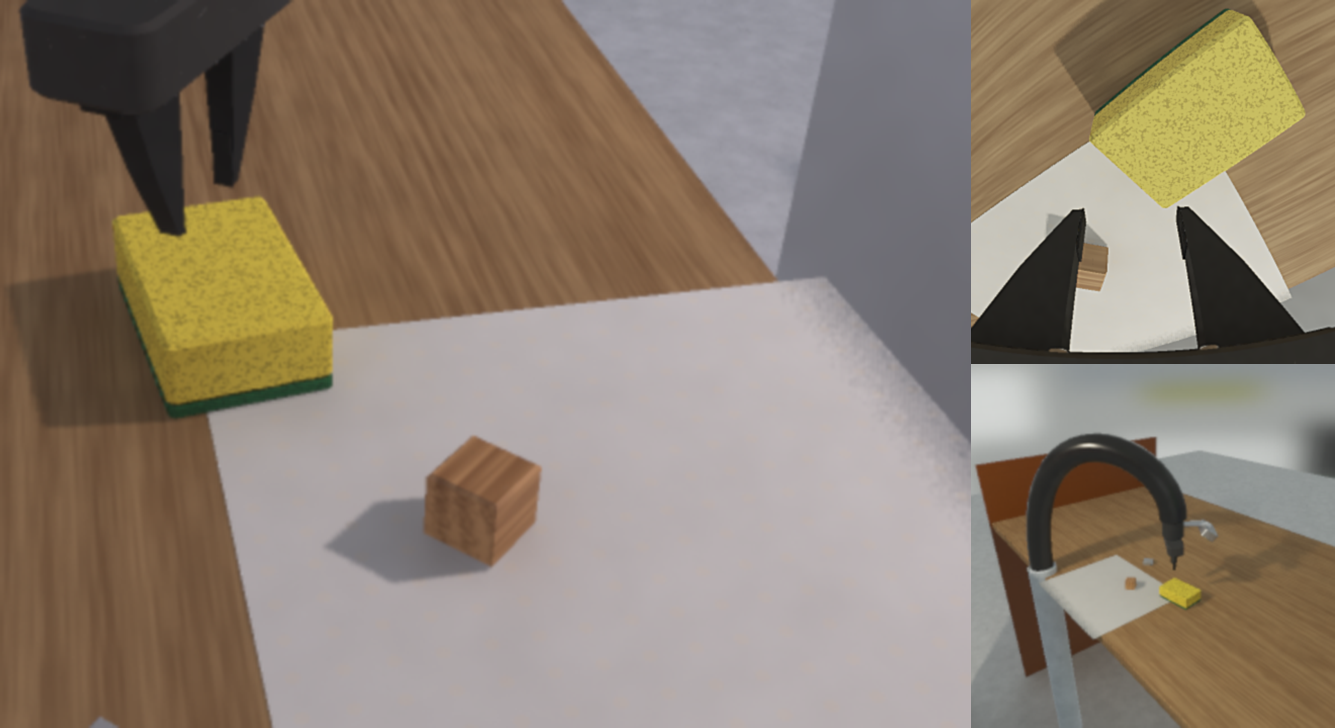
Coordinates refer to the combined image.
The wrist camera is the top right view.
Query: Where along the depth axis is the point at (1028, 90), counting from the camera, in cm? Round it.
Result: Along the camera's viewing axis, the point at (1028, 90) is 17 cm out.
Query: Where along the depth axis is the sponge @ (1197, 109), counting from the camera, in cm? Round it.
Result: Along the camera's viewing axis, the sponge @ (1197, 109) is 15 cm out.
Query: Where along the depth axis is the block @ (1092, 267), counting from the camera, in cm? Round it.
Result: Along the camera's viewing axis, the block @ (1092, 267) is 24 cm out.
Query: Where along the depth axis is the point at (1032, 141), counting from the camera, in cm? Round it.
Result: Along the camera's viewing axis, the point at (1032, 141) is 19 cm out.
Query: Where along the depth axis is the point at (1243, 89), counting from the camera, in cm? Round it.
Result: Along the camera's viewing axis, the point at (1243, 89) is 15 cm out.
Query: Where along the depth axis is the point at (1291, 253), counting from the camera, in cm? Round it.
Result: Along the camera's viewing axis, the point at (1291, 253) is 28 cm out.
